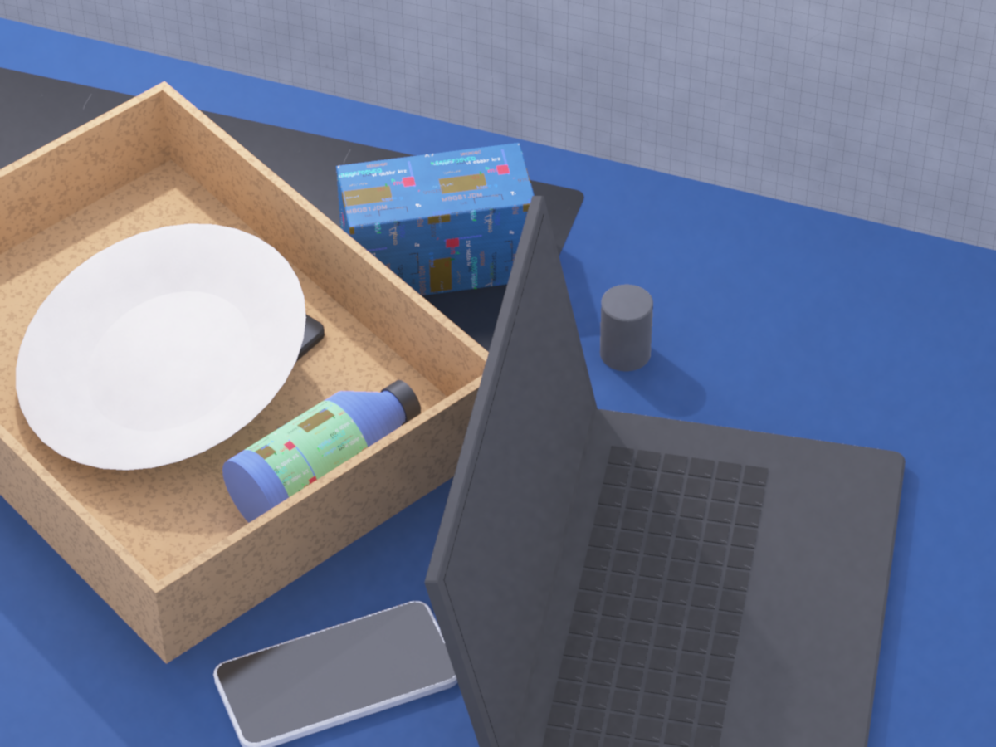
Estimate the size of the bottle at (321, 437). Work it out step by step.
Actual size ≈ 14.6 cm
Opposite edges: (230, 496), (406, 384)
Size in the image = sqrt((406 - 230)^2 + (496 - 384)^2) = 209 px
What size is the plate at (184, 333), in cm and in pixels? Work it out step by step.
Actual size ≈ 21.6 cm
Opposite edges: (26, 420), (293, 274)
Size in the image = sqrt((293 - 26)^2 + (420 - 274)^2) = 304 px
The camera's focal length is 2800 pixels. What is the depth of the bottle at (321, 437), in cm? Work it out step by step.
Distance = focal length * actual size / size in the image = 2800 * 14.6 / 209 = 195.6 cm
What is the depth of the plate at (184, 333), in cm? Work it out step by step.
Distance = focal length * actual size / size in the image = 2800 * 21.6 / 304 = 198.9 cm
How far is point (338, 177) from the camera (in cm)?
206.4
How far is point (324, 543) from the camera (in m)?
1.902
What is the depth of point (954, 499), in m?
1.949
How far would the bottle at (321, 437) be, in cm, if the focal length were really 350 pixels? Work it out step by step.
Distance = focal length * actual size / size in the image = 350 * 14.6 / 209 = 24.4 cm
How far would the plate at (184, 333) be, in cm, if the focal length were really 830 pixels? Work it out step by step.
Distance = focal length * actual size / size in the image = 830 * 21.6 / 304 = 59.0 cm
